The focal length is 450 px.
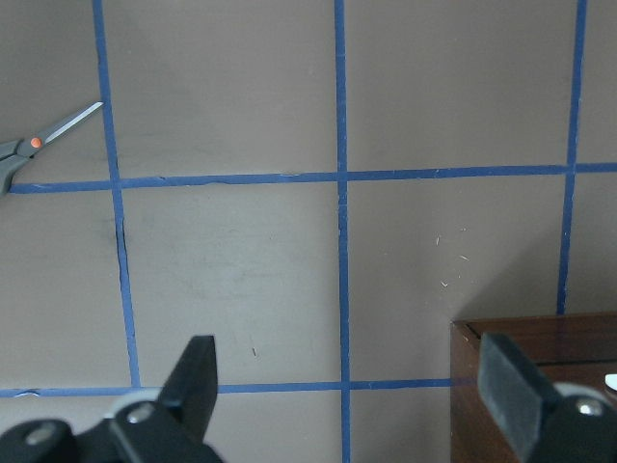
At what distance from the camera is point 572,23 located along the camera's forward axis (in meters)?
0.46

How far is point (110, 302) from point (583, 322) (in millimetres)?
514

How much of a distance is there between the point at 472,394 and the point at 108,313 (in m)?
0.40

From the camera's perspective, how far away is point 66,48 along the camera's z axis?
0.47 meters

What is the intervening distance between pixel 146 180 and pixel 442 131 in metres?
0.32

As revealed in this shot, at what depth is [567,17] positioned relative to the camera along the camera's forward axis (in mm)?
460

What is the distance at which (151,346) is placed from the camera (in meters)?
0.50

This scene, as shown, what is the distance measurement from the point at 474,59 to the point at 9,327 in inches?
23.00

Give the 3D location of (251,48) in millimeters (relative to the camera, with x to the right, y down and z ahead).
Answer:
(-64, -190, 467)

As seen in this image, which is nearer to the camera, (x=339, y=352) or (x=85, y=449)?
(x=85, y=449)

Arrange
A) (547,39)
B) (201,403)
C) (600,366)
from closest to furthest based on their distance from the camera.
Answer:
1. (201,403)
2. (600,366)
3. (547,39)

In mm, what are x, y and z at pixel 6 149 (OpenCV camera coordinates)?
(-326, -87, 473)

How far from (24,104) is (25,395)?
324mm

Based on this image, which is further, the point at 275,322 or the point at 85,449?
the point at 275,322

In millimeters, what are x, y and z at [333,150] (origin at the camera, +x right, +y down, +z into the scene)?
(22, -85, 475)

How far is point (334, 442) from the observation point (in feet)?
1.66

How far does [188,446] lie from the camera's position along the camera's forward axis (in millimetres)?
84

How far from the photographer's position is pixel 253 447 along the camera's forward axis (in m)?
0.51

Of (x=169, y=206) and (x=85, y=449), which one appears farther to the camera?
(x=169, y=206)

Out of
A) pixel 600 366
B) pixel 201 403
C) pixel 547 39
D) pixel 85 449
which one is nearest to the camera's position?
pixel 85 449

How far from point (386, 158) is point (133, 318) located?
0.33m

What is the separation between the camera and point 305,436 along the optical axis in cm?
50.4

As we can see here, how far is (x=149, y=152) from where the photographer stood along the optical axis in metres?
0.48
